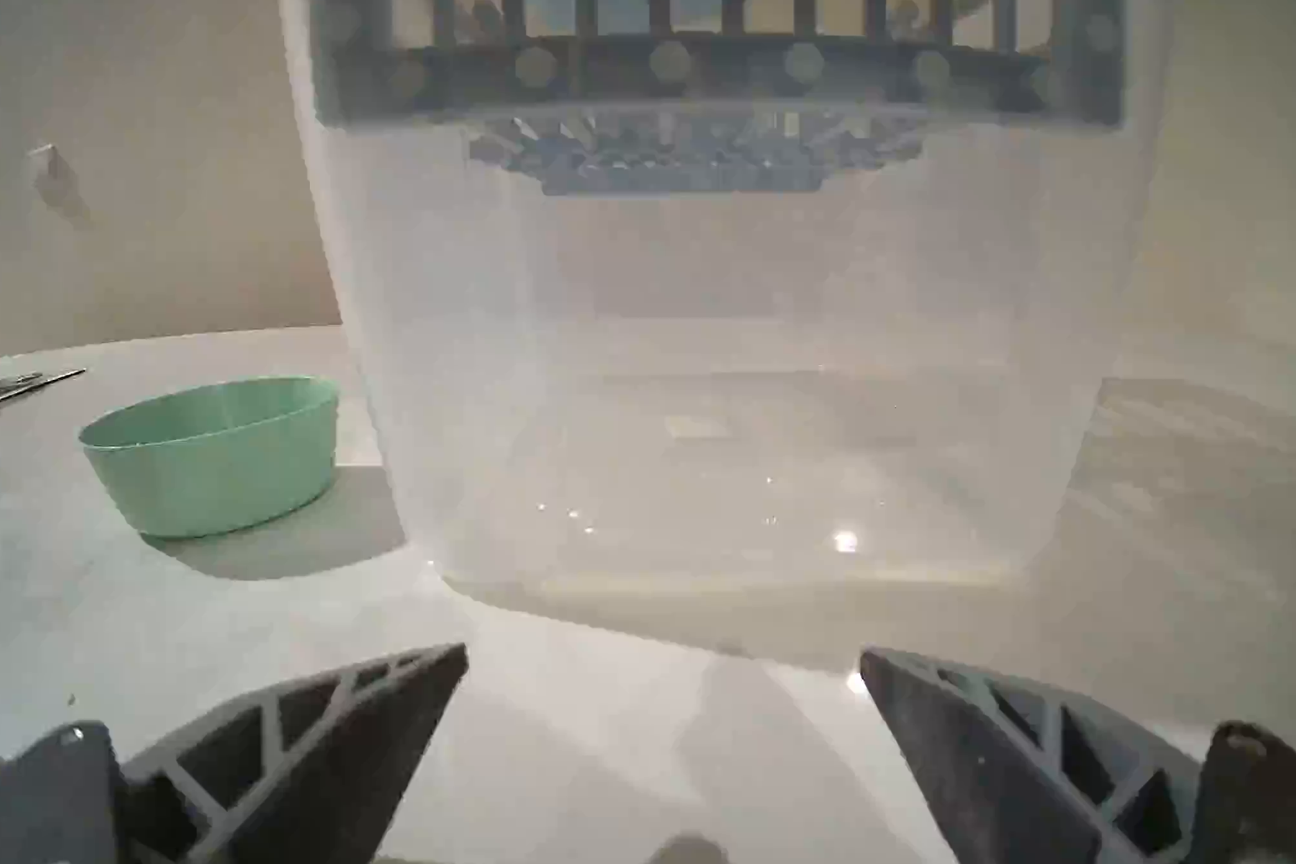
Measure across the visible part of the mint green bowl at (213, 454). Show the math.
Real span: about 9.9 cm
Edge pixels: (104, 487), (336, 430)
Span in the image = sqrt((336 - 104)^2 + (487 - 430)^2) = 239 px
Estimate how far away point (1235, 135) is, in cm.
80.2
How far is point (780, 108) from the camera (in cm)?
14.8
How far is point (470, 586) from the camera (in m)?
0.213
